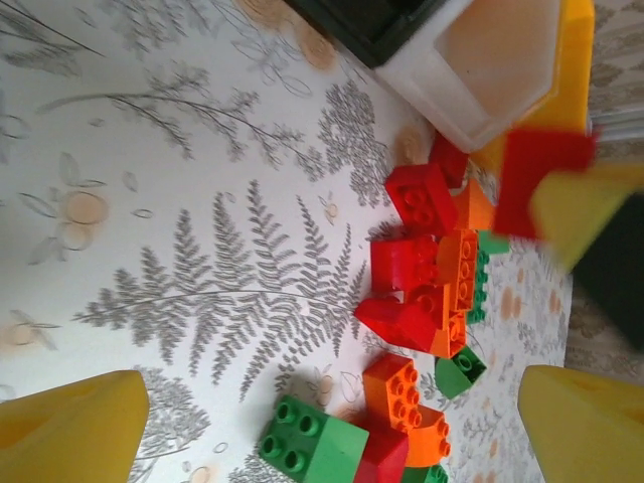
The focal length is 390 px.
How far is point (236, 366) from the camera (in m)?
0.180
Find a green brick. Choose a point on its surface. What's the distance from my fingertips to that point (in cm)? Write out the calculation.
Where the fingertips would meet: pixel (333, 385), depth ~ 9.4 cm
Green brick: pixel (457, 372), depth ~ 30.9 cm
Ahead = object depth - fingertip depth = 30.9 - 9.4 = 21.5 cm
Right of the fingertips ~ 10.2 cm
Down from the fingertips ~ 6.9 cm
Total distance = sqrt(ahead**2 + right**2 + down**2) = sqrt(21.5**2 + 10.2**2 + 6.9**2) = 24.8 cm
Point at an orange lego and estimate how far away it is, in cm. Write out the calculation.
Pixel: (392, 396)
Edge pixels: (389, 353), (394, 427)
Apparent span = sqrt((394 - 389)**2 + (427 - 353)**2) = 74 px
Physical span ~ 4.6 cm
Depth = focal length * physical span / apparent span = 390 * 4.6 / 74 = 24.2 cm
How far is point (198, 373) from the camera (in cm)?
16.5
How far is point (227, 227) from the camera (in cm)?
17.3
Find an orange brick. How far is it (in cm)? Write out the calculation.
Pixel: (475, 208)
Edge pixels: (470, 178), (476, 228)
Apparent span = sqrt((476 - 470)**2 + (228 - 178)**2) = 50 px
Physical span ~ 3.8 cm
Depth = focal length * physical span / apparent span = 390 * 3.8 / 50 = 29.6 cm
